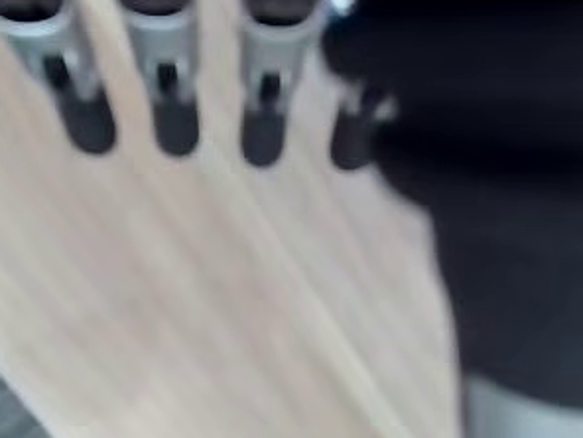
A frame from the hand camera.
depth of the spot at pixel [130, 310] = 636 millimeters
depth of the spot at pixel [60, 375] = 573 millimeters
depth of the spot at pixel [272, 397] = 718 millimeters
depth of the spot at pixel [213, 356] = 684 millimeters
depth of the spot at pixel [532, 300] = 48 millimeters
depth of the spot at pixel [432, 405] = 314 millimeters
